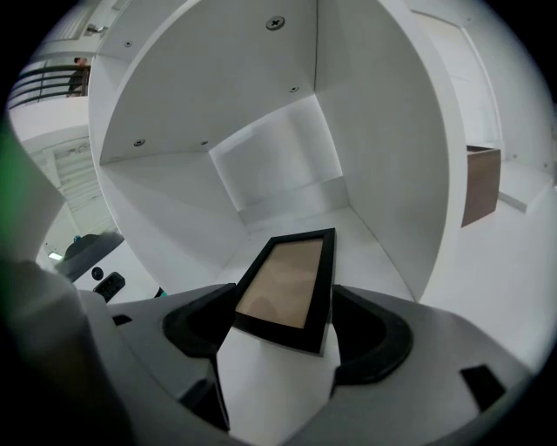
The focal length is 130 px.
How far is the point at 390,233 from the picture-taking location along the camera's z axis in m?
0.104

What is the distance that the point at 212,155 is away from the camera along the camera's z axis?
0.888ft

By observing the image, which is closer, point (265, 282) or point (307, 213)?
point (265, 282)

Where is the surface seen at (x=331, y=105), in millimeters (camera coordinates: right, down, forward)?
(68, -156, 136)

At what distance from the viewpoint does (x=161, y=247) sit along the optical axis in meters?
0.142

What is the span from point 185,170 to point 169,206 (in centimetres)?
7.9

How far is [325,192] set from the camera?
0.871 ft

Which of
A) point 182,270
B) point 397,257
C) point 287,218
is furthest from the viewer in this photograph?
point 287,218

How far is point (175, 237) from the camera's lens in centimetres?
16.4

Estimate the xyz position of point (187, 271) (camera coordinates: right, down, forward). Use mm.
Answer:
(-142, 76, 170)

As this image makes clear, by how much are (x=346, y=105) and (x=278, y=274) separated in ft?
0.685

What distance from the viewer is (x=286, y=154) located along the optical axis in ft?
0.848

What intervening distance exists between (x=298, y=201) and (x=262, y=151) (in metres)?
0.137

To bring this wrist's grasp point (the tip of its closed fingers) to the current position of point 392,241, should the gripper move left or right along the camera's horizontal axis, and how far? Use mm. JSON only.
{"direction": "right", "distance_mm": 113}

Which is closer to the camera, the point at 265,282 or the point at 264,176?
the point at 265,282

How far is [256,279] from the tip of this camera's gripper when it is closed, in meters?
0.079

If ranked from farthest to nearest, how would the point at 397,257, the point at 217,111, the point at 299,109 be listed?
the point at 299,109 → the point at 217,111 → the point at 397,257

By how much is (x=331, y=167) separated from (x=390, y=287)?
0.232 m

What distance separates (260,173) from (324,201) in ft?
0.506

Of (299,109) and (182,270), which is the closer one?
(182,270)

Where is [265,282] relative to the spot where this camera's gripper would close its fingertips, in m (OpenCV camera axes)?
(-0.013, 0.027, 0.058)

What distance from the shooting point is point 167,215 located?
0.517 feet

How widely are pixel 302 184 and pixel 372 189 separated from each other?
168 millimetres

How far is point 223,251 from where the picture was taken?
0.824 ft

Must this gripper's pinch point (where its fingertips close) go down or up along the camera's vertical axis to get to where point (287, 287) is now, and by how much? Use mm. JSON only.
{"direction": "down", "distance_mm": 23}

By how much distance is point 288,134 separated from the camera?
0.240 m

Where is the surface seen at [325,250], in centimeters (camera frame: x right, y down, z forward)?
(6.0, 3.8, 16.8)
